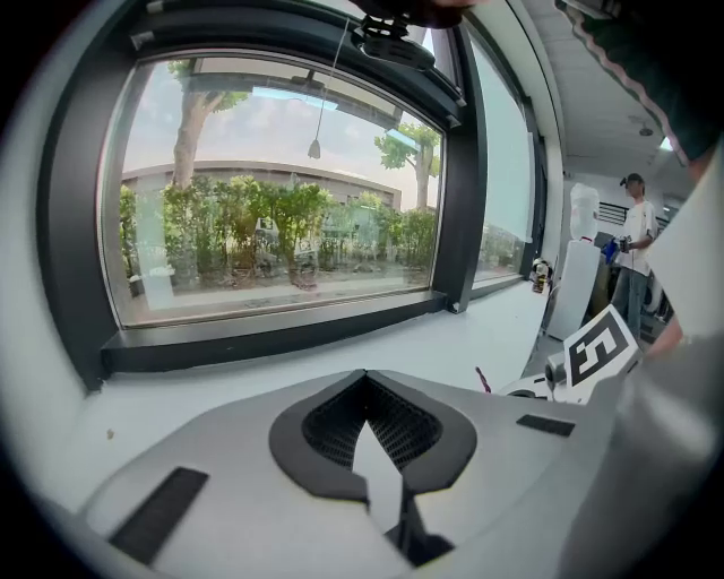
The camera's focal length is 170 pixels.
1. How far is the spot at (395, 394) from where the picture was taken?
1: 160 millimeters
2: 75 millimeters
2
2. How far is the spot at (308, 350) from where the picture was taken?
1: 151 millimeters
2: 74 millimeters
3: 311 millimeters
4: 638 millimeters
3
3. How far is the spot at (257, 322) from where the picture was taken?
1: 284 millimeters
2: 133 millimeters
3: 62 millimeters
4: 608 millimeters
1
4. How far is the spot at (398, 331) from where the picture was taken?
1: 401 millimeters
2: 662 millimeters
1
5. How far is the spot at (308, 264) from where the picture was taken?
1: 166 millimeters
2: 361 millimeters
2
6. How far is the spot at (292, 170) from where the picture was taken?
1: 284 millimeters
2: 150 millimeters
1
